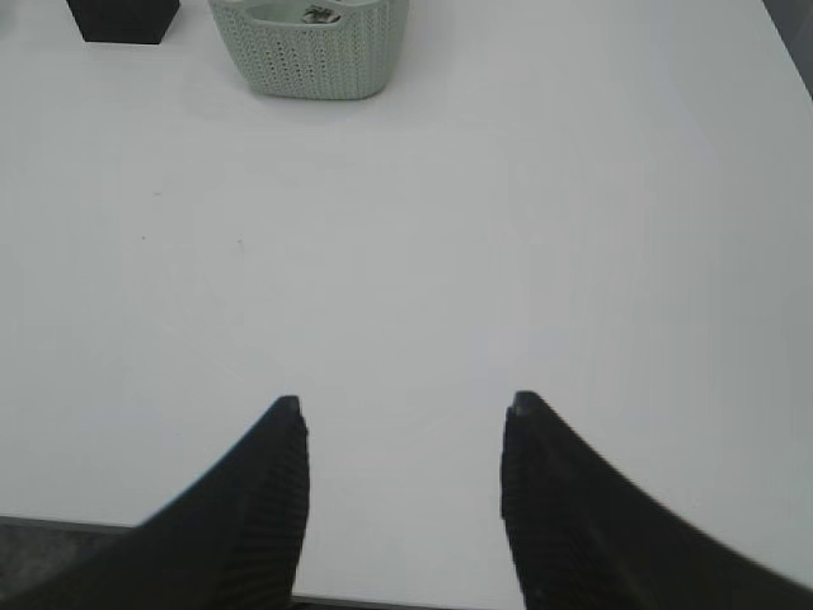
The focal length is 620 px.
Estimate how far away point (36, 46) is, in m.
0.57
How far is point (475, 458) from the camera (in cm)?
34.1
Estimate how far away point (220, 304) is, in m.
0.40
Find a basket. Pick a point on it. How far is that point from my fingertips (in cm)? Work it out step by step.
Where the fingertips would meet: pixel (403, 412), depth: about 12.1 cm
Basket: pixel (313, 50), depth: about 47.7 cm
Forward = object depth - fingertip depth = 47.7 - 12.1 = 35.6 cm
Right of the fingertips: about -7.2 cm
Down from the fingertips: about -20.1 cm
Straight-line distance = sqrt(forward^2 + right^2 + down^2) = sqrt(35.6^2 + (-7.2)^2 + (-20.1)^2) = 41.5 cm
